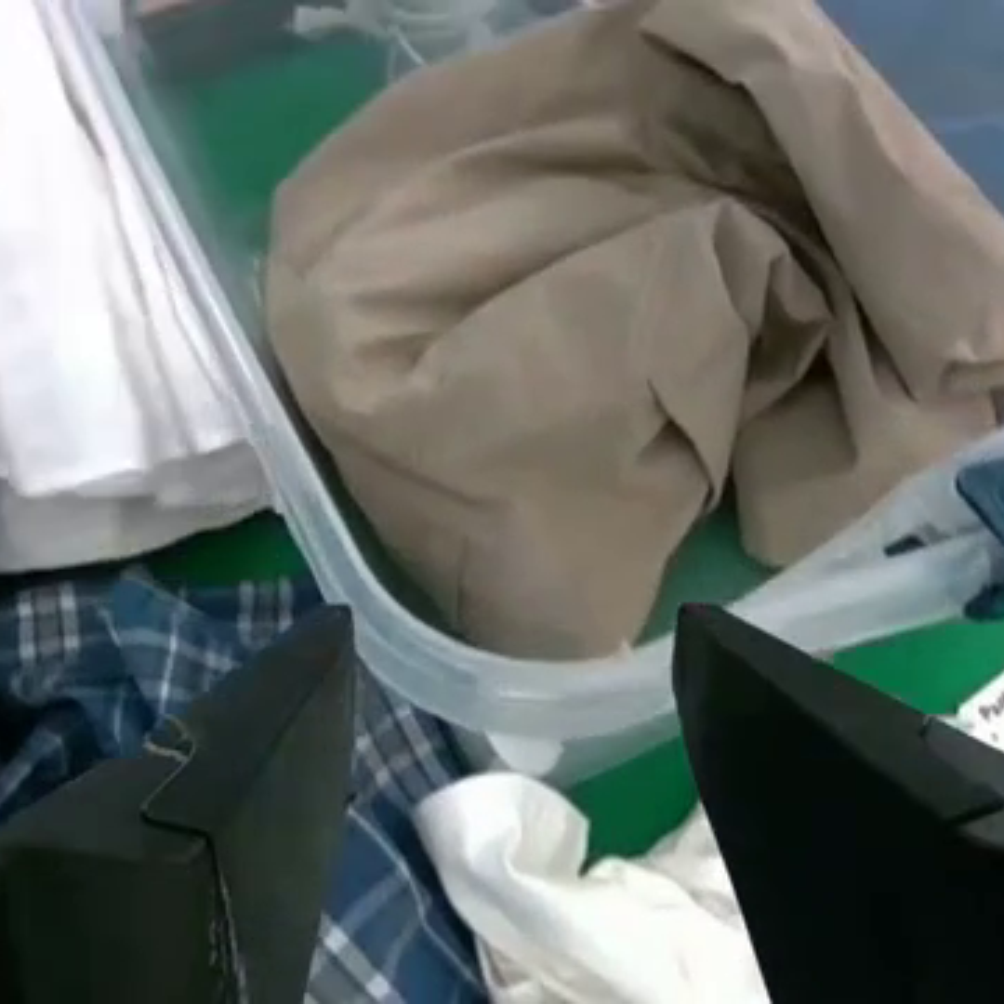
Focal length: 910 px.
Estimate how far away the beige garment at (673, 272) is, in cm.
34.1
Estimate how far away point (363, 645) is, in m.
0.154
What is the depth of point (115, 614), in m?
0.341
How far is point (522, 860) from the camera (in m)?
0.282
